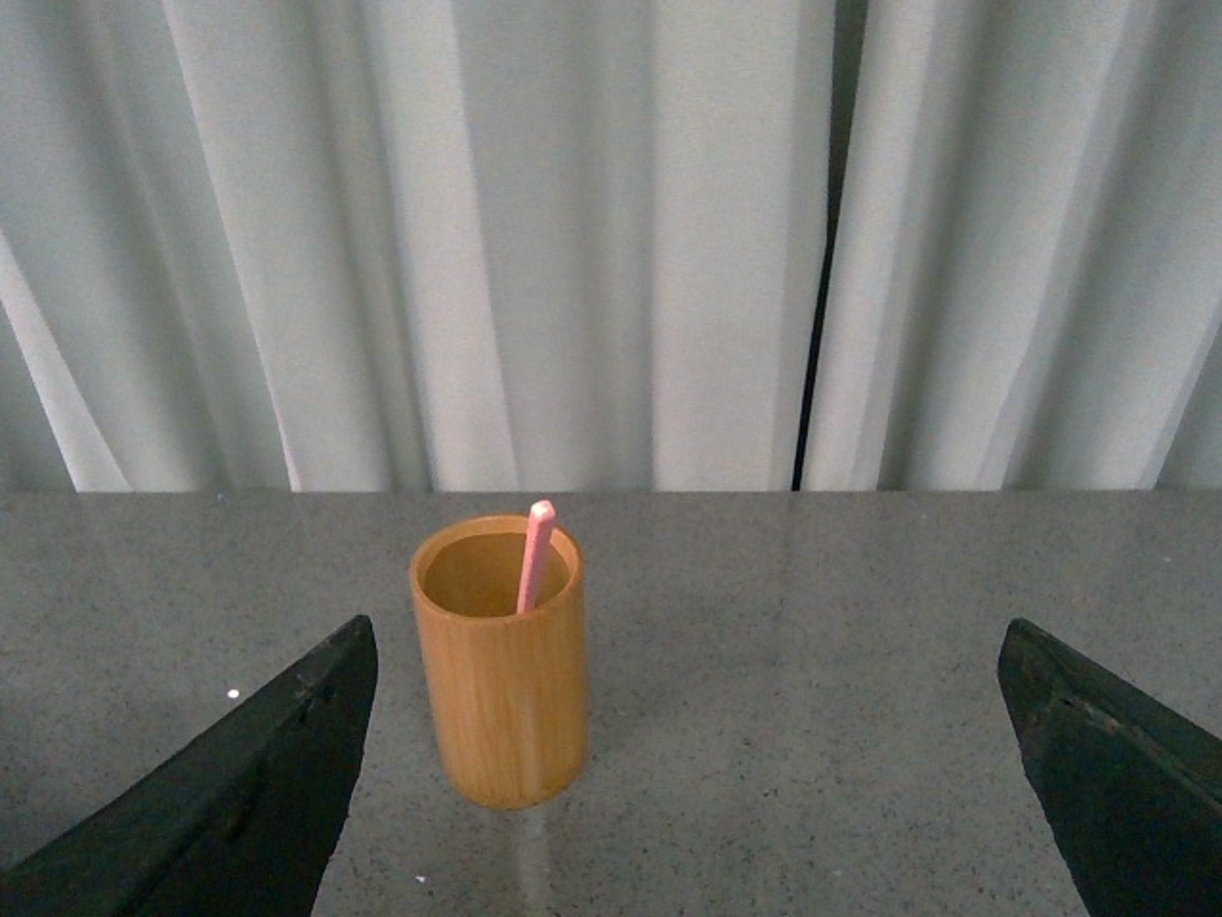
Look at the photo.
Query: Would the orange-brown holder seen at (503, 669) go between two walls 30 mm apart?
Result: no
Query: how long the orange-brown holder seen at (503, 669) in real life
Report lengths in millimetres. Use a full sentence.
Result: The object referred to as the orange-brown holder seen at (503, 669) is roughly 151 mm long.
Query: I'd like to know the distance between the chopstick seen at (533, 553) and the orange-brown holder seen at (503, 669). Report lengths in millimetres. Use a full sentence.
Result: The distance of the chopstick seen at (533, 553) from the orange-brown holder seen at (503, 669) is about 82 mm.
